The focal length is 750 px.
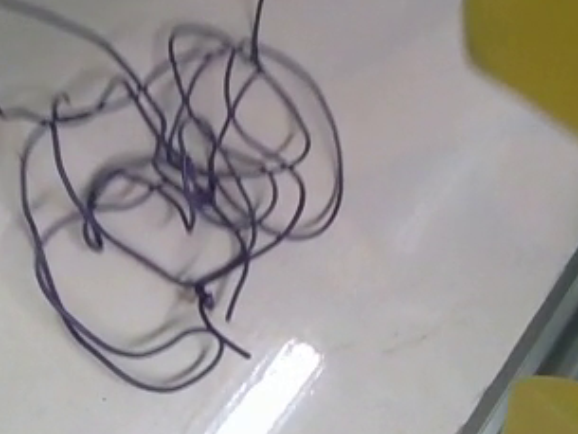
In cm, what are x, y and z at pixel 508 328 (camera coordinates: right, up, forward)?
(9.3, -4.7, 33.5)

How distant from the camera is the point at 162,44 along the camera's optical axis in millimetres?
273

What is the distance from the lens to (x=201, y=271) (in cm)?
26.9

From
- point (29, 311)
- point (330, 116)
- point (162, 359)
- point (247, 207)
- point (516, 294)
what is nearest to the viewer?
point (29, 311)

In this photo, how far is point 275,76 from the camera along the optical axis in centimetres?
29.5

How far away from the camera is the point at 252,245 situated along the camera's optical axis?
0.915 feet

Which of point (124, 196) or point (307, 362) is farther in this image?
point (307, 362)

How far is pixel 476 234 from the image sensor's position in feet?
1.098

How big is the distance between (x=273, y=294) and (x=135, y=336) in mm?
55

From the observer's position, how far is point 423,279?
0.317 meters

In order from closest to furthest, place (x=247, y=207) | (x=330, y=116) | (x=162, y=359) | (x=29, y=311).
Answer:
1. (x=29, y=311)
2. (x=162, y=359)
3. (x=247, y=207)
4. (x=330, y=116)

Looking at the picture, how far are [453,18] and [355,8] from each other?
0.180ft

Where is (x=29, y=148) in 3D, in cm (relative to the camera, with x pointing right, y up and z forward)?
(-8.7, 2.3, 24.3)

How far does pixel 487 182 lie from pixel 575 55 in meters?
0.235

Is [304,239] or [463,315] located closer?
[304,239]

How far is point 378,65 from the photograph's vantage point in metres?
0.321

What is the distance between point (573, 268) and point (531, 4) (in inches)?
10.47

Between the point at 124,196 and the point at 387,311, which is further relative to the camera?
the point at 387,311

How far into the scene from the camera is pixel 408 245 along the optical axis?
0.315m

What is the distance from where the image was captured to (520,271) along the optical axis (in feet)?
1.128

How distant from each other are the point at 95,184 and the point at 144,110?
34 mm

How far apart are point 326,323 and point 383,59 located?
116 mm

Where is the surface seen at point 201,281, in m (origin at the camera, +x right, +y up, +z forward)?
(-0.031, -0.023, 0.268)
